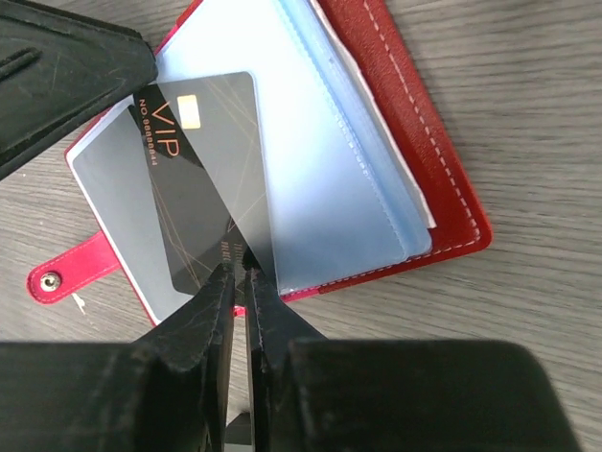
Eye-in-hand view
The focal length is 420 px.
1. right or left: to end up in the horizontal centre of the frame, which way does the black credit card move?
right
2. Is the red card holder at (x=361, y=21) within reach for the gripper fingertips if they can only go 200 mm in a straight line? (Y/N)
Y
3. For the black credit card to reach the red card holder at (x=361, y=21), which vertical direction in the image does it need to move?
up
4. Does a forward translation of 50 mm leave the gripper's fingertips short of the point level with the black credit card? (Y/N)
N
